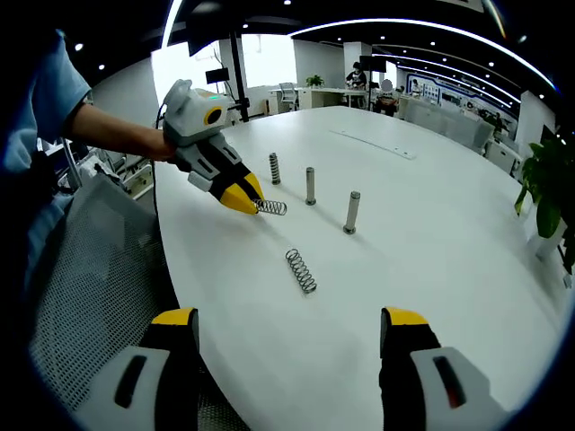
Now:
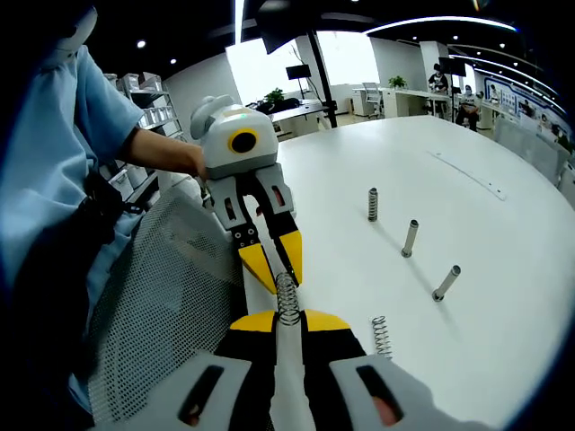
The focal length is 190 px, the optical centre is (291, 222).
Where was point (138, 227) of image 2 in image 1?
[70, 206]
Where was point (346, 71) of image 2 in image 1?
[264, 73]
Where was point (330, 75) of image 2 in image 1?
[247, 78]
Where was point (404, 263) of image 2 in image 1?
[310, 210]
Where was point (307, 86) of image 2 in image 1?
[224, 90]
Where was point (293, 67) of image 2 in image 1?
[212, 71]
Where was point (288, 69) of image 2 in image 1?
[208, 73]
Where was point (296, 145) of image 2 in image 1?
hidden
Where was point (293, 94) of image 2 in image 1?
hidden
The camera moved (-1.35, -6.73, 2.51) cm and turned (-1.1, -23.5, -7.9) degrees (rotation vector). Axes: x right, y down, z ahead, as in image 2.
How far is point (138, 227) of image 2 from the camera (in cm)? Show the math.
Match in image 1: (70, 206)
Lens distortion: too large to triangulate
Estimated depth ≈ 19.6 cm
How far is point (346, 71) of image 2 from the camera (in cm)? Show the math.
Match in image 1: (264, 73)
Lens distortion: too large to triangulate
Estimated depth ≈ 346.2 cm
